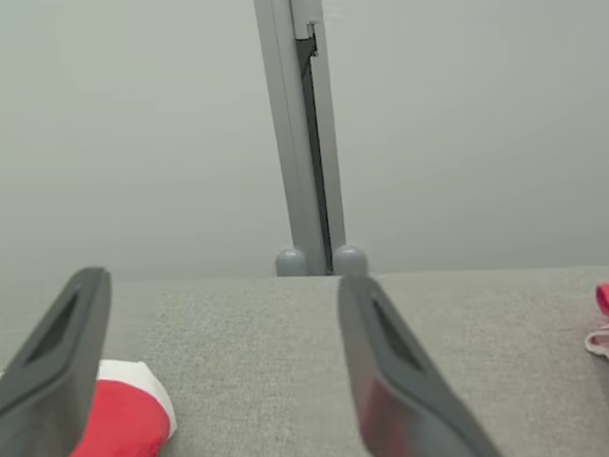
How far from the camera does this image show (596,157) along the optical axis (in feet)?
2.070

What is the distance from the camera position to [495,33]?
59.3 centimetres

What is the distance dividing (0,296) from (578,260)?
60.0cm

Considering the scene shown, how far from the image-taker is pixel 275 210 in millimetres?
712

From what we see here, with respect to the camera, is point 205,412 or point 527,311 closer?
point 205,412

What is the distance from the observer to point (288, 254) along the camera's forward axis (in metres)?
0.735

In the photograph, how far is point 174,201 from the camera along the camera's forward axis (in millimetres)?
728

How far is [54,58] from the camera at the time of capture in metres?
0.666

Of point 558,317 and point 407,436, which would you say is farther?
point 558,317

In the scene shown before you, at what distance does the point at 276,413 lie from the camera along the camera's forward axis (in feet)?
0.939

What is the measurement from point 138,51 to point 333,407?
0.505 metres

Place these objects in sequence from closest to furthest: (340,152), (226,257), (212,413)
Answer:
(212,413) < (340,152) < (226,257)

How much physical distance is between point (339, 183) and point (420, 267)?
14.1 centimetres

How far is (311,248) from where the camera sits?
73.8cm

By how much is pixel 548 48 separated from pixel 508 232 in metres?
0.198

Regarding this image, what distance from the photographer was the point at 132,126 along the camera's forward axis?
2.266 feet

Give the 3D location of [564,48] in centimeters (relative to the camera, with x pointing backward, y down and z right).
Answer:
(-58.9, -17.0, 24.3)

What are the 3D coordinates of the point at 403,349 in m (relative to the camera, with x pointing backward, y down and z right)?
(-0.090, 0.018, 0.015)

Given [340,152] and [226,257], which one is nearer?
[340,152]

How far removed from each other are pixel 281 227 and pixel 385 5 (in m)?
0.273

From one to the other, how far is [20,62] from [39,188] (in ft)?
0.546

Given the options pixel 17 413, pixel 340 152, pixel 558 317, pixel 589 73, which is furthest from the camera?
pixel 340 152

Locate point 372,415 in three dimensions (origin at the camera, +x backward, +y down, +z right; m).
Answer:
(-0.086, 0.027, 0.010)
